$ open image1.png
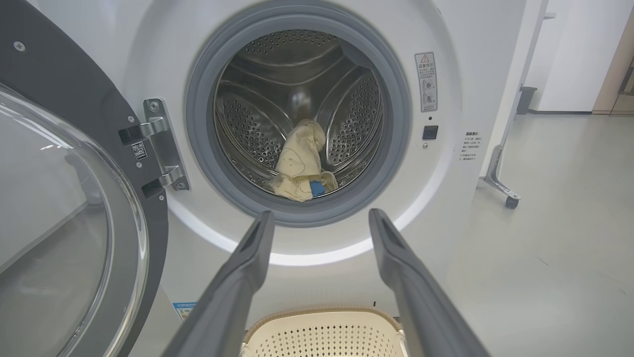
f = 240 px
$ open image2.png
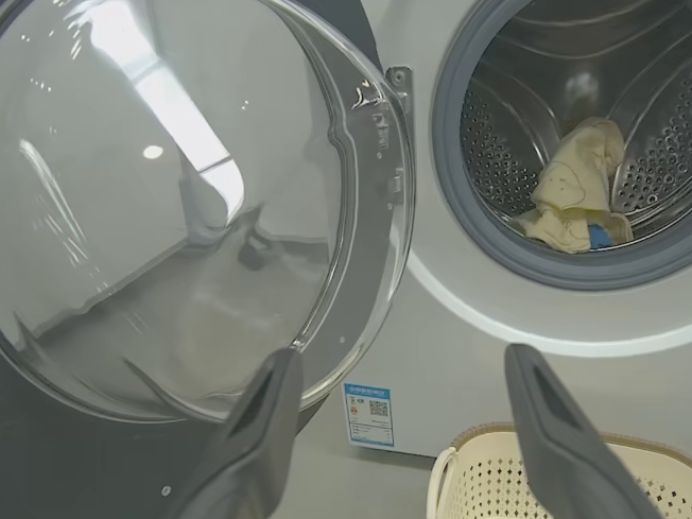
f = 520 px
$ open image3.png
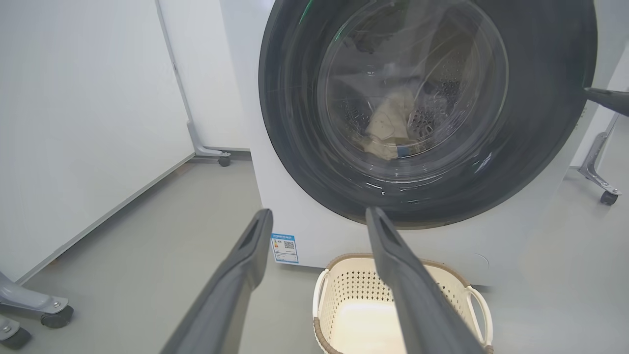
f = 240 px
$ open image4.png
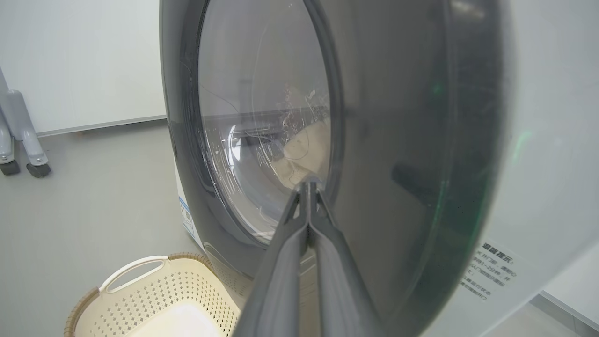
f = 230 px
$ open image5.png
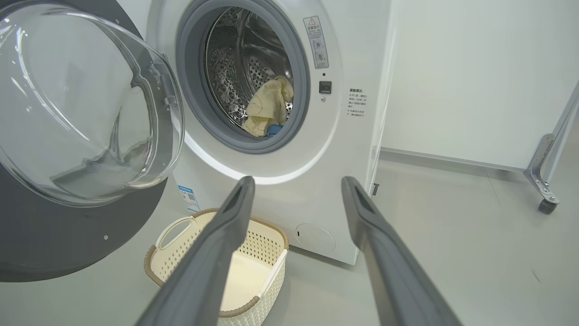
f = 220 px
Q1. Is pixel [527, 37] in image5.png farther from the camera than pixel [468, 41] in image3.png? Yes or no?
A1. yes

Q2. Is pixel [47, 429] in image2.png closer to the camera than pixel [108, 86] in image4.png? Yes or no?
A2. yes

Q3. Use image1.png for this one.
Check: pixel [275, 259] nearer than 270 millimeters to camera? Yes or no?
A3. no

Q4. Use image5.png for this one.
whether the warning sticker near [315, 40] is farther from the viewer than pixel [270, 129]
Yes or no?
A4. no

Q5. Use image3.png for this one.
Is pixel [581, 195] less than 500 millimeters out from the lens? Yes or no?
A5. no

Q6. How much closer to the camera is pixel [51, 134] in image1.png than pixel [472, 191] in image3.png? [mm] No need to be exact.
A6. 226 millimeters

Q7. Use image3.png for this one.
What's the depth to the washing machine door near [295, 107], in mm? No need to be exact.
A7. 408 millimeters

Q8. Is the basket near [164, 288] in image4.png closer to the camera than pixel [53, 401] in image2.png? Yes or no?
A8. no

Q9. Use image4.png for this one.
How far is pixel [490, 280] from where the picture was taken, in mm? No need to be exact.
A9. 151 millimeters

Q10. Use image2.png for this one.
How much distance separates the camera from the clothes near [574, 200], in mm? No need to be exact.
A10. 566 millimeters

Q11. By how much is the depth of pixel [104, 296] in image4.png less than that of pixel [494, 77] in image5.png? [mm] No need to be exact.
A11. 370 millimeters

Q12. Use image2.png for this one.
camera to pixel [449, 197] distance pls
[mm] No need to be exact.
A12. 537 millimeters

